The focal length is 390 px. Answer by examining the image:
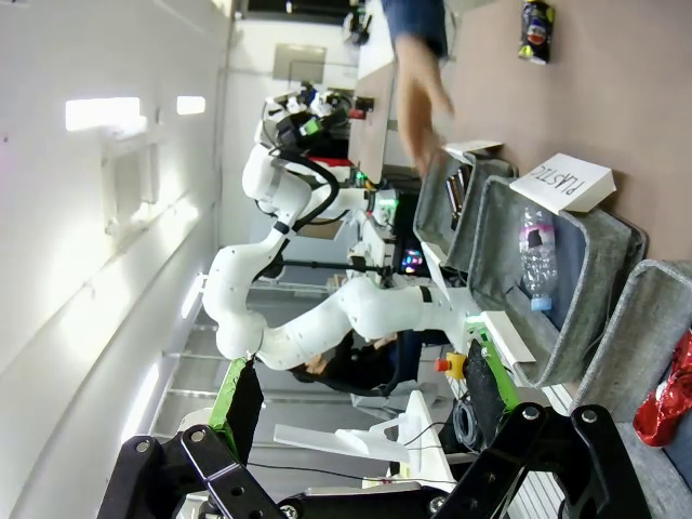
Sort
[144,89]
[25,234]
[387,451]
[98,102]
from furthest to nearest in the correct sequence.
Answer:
[144,89] > [98,102] > [25,234] > [387,451]

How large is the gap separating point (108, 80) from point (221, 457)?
3023 millimetres

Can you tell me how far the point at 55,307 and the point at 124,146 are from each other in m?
1.43

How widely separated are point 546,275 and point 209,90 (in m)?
5.40

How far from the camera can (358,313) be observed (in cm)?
97.9

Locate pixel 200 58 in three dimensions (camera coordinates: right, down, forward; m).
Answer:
(-1.816, -2.622, 4.248)

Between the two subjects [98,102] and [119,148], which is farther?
[119,148]

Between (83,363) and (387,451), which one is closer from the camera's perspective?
(387,451)

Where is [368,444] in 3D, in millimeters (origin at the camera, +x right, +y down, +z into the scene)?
(63, 492, 1028)

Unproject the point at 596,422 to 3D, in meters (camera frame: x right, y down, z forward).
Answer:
(0.071, 0.043, 0.090)

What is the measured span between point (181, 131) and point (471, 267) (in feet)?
13.52

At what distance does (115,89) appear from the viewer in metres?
2.34

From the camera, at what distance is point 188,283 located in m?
4.54

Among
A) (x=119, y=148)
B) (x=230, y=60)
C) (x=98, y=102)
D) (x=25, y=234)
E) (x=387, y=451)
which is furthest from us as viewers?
(x=230, y=60)

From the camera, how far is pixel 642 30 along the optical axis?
12.89 inches

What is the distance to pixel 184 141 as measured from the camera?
406.1 cm

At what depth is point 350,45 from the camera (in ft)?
17.64

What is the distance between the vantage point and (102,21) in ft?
6.37

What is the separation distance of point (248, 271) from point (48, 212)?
1641 mm

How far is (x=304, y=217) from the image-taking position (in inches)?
39.13

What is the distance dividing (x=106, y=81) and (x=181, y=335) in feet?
9.39

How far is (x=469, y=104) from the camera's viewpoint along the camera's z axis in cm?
87.6

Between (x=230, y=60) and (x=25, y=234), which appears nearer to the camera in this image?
(x=25, y=234)
